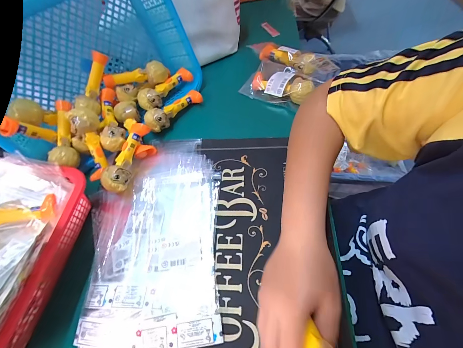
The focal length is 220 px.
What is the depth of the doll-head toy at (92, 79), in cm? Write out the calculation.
Edge pixels: (105, 54), (87, 108)
Actual span ≈ 10.4 cm
Apparent span = sqrt((105 - 87)^2 + (108 - 54)^2) = 57 px
Depth = focal length * actual span / apparent span = 220 * 10.4 / 57 = 40.1 cm
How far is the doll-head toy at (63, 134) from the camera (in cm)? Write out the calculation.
Edge pixels: (70, 102), (60, 165)
Actual span ≈ 11.2 cm
Apparent span = sqrt((70 - 60)^2 + (165 - 102)^2) = 64 px
Depth = focal length * actual span / apparent span = 220 * 11.2 / 64 = 38.5 cm
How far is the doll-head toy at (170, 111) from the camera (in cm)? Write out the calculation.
Edge pixels: (146, 125), (202, 97)
Actual span ≈ 12.6 cm
Apparent span = sqrt((202 - 146)^2 + (125 - 97)^2) = 63 px
Depth = focal length * actual span / apparent span = 220 * 12.6 / 63 = 44.0 cm
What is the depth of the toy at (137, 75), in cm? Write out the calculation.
Edge pixels: (106, 86), (167, 68)
Actual span ≈ 12.9 cm
Apparent span = sqrt((167 - 106)^2 + (86 - 68)^2) = 64 px
Depth = focal length * actual span / apparent span = 220 * 12.9 / 64 = 44.3 cm
